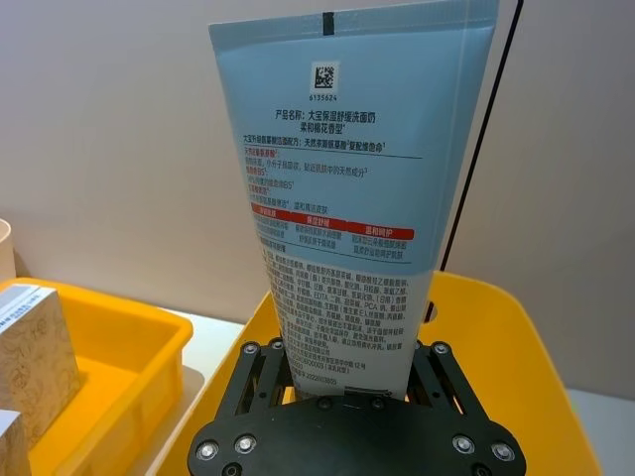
Which one's further back, the light-blue squeeze tube at pixel <342, 179> or the point at <474, 184>?
=> point at <474, 184>
Checking: how far is the light-blue squeeze tube at pixel <342, 179> from the point at <474, 184>, in mm?
=> 280
Need depth of the point at <345, 333> from the camera. (in mm)
=> 121
Report the depth value at the point at <599, 102>. (in mm)
=> 302
The point at <555, 144>: more than 200 mm from the lens or not? Write 1 for yes and 0 for no.
=> 1
Which sits further from the lens, the point at <348, 363> or the point at <338, 32>?
=> point at <348, 363>
Tell me the distance between the camera and the point at <129, 378>. (in mm)
=> 348
What's the distance between the point at <338, 32> and the point at <129, 378>, in mm?
=> 360
